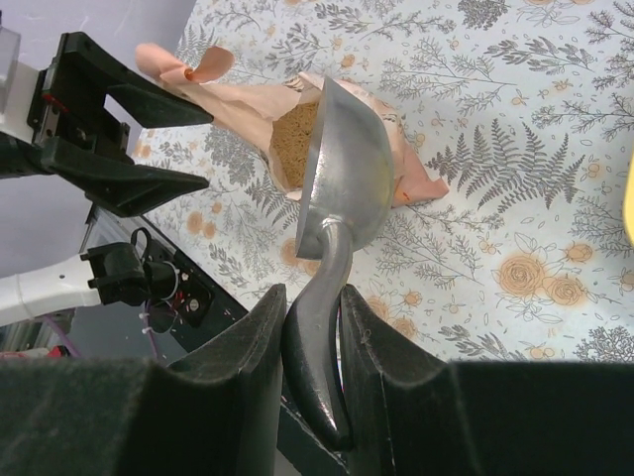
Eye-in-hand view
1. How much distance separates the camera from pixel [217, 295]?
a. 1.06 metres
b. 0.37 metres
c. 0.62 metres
c. 0.62 metres
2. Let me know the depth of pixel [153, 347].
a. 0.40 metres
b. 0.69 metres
b. 0.69 metres
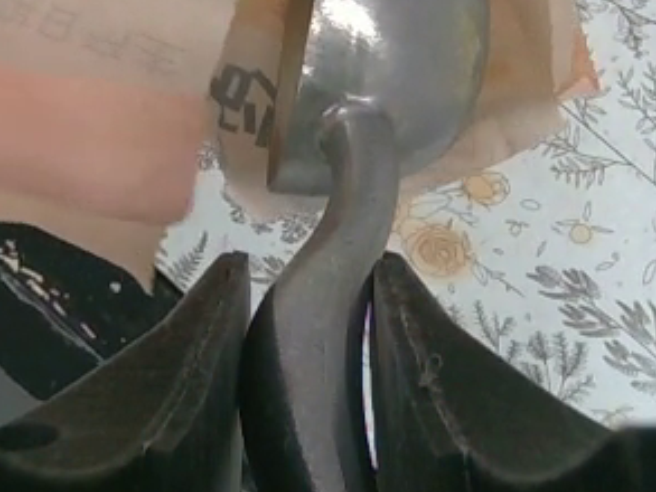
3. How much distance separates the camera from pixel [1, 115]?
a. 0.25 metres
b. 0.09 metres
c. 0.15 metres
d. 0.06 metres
c. 0.15 metres
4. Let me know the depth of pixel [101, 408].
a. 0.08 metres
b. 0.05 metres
a. 0.08 metres
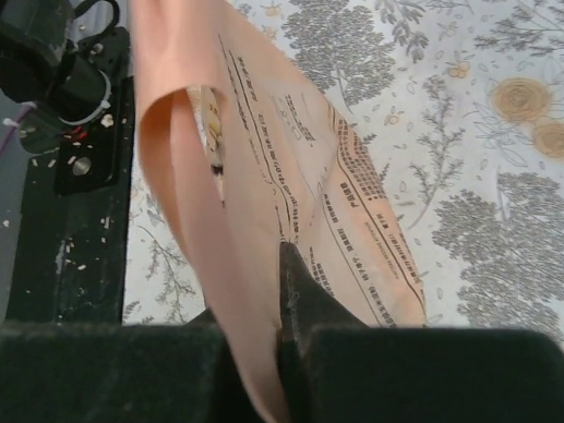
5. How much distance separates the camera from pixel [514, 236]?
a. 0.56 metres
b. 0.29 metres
b. 0.29 metres
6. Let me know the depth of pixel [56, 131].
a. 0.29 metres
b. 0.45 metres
b. 0.45 metres
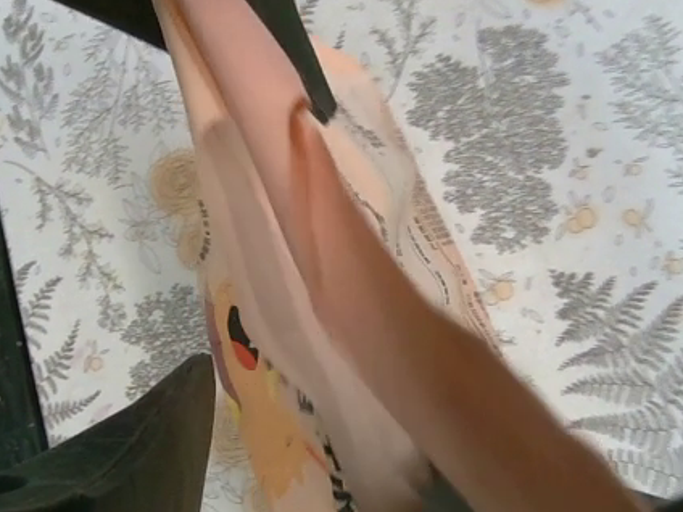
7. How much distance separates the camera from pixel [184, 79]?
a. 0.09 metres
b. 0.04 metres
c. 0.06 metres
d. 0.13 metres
a. 0.09 metres
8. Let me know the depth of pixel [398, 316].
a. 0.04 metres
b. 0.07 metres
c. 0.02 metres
b. 0.07 metres
